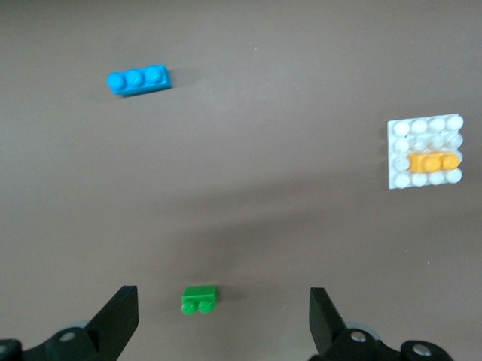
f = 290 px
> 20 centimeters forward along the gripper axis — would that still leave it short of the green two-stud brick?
yes
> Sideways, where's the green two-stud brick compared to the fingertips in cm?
left: 7.3
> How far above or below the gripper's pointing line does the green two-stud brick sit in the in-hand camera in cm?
down: 19.3
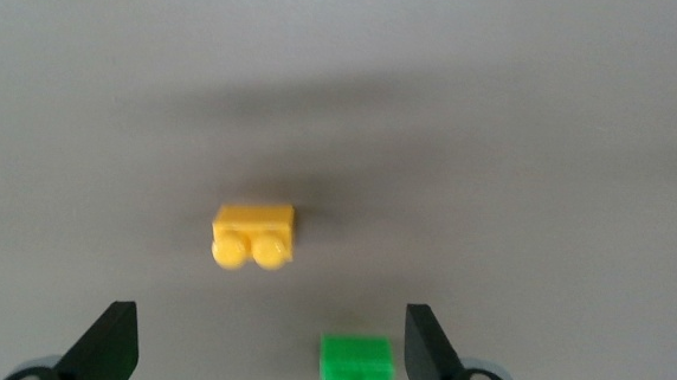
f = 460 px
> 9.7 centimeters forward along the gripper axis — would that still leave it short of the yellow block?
yes
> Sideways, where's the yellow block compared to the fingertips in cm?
left: 2.7
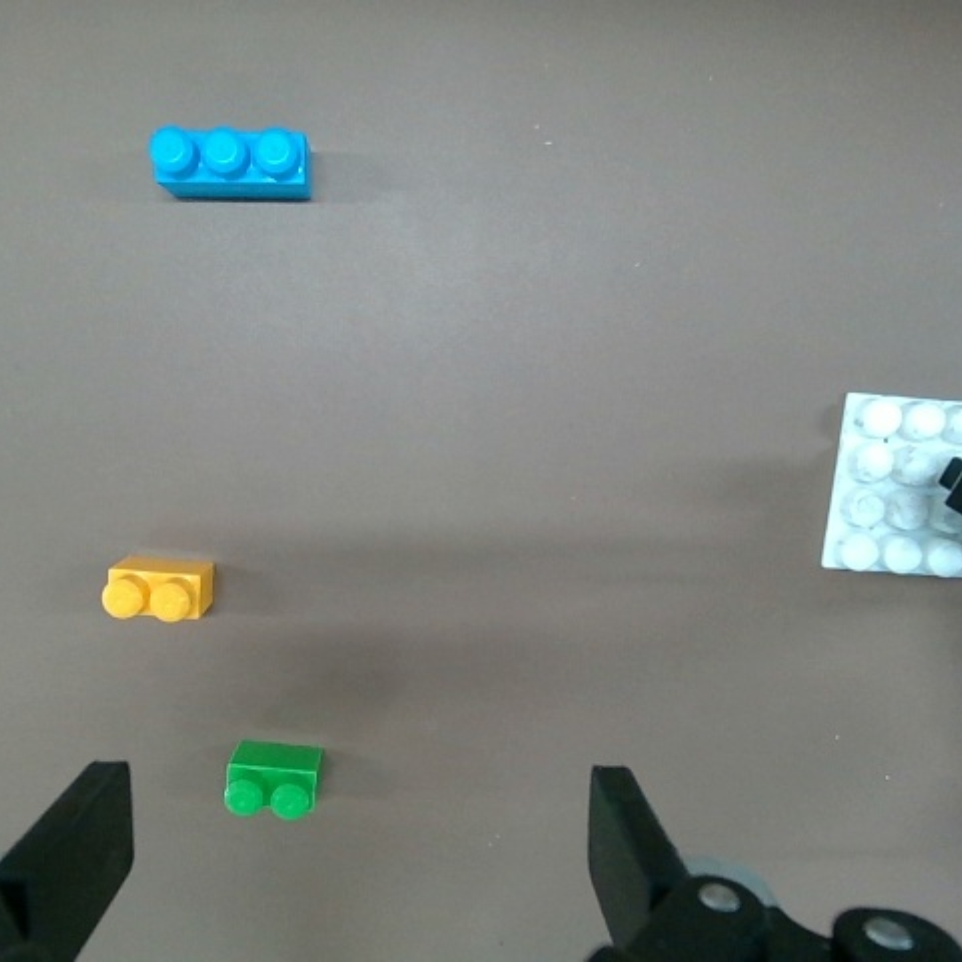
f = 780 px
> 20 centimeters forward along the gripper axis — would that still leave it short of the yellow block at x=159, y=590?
yes
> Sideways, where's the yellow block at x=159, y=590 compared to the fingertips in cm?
left: 15.7
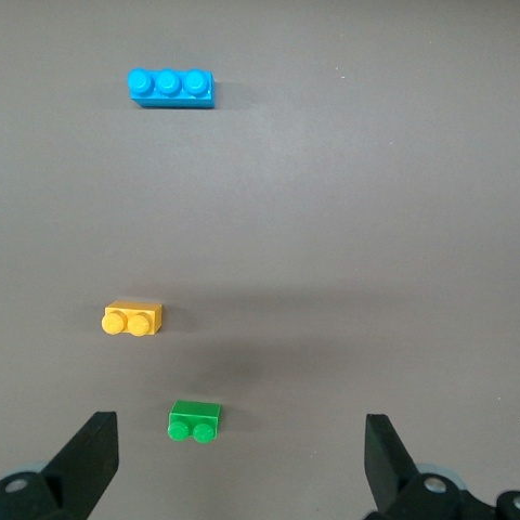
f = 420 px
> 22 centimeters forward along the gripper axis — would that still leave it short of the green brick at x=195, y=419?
yes
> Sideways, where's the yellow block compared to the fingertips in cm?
left: 15.5
